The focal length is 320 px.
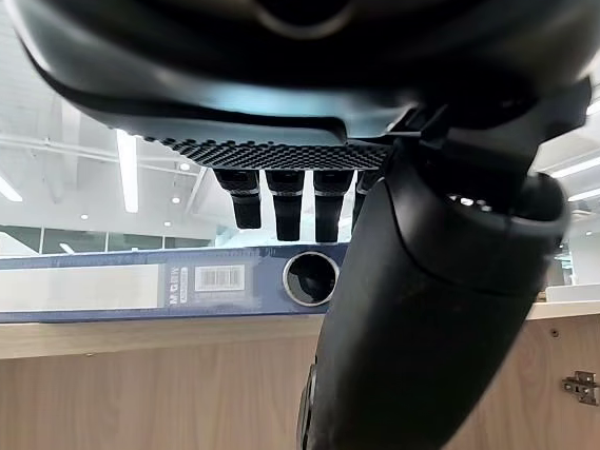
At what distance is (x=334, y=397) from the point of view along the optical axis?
0.08 m

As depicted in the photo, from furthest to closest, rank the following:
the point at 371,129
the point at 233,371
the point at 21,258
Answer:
the point at 233,371 → the point at 21,258 → the point at 371,129

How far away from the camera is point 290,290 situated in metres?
0.16

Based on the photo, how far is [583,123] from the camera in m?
0.06

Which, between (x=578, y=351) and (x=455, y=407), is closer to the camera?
(x=455, y=407)

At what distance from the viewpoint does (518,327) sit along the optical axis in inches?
2.50

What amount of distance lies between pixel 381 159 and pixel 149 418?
1.345 ft

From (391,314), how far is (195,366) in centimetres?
38.3

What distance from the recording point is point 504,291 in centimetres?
6.0

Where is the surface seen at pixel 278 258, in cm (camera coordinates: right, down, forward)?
(-1.1, 1.8, 16.7)

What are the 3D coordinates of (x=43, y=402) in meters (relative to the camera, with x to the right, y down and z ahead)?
(-0.272, 0.188, 0.350)

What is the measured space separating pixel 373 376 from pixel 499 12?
71 millimetres

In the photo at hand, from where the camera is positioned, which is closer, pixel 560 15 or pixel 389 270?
pixel 560 15

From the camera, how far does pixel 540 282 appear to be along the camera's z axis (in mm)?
60

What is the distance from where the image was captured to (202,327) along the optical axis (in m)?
0.17

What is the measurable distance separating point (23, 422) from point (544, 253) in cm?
48.0

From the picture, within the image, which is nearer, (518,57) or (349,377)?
(518,57)

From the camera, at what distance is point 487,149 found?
5.6 cm

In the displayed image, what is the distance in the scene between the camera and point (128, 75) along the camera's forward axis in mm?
53

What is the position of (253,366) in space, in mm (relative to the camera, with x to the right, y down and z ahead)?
(-57, 174, 397)

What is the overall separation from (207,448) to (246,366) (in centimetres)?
9.3

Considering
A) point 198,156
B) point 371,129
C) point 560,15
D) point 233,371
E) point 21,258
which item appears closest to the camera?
point 560,15

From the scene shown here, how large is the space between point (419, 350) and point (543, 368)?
1.849 ft
